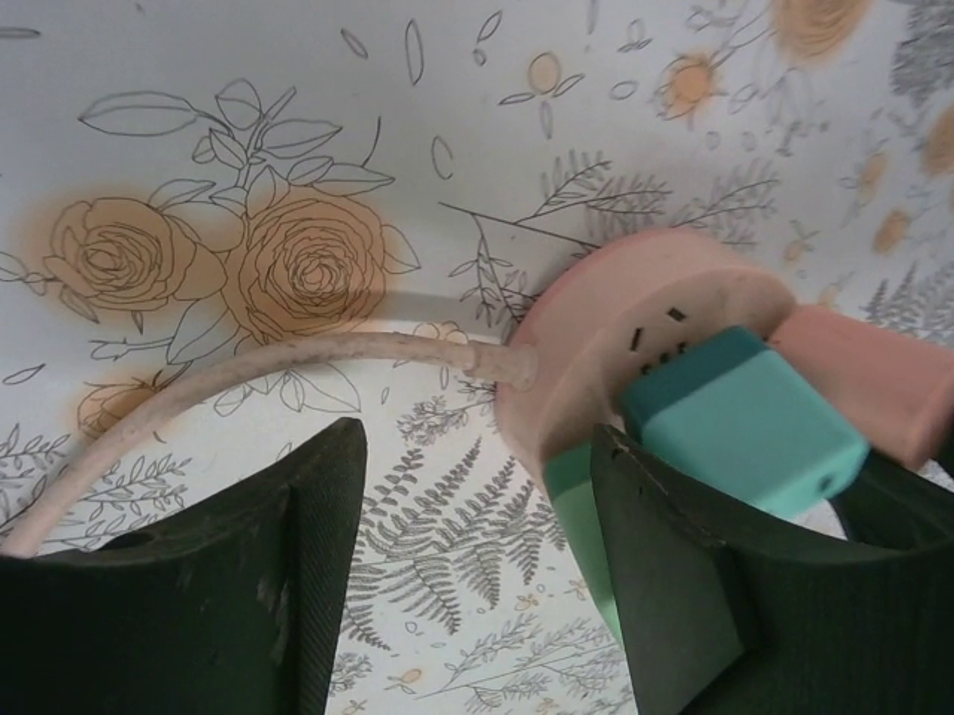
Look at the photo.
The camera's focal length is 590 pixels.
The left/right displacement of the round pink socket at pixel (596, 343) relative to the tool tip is 3.2 cm to the right.
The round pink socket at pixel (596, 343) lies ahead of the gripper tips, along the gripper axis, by 2.4 cm.
